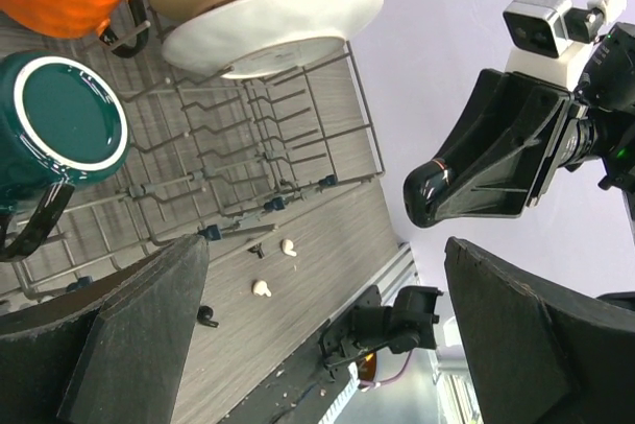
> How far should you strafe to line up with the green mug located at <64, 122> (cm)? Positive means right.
-15.0
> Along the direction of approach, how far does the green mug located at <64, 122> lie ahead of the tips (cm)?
9.7
